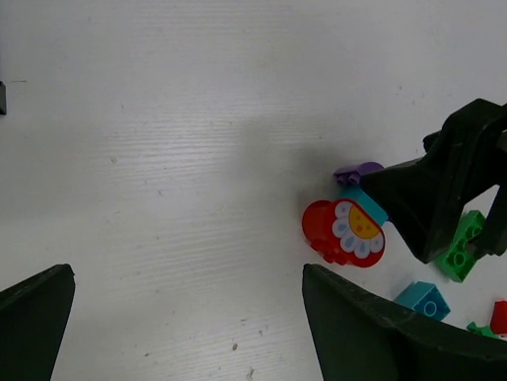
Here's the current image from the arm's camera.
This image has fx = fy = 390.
Input: Looking at this frame, how far are the fingertips from the green brick @ column 457, row 262, in mm?
Output: 324 mm
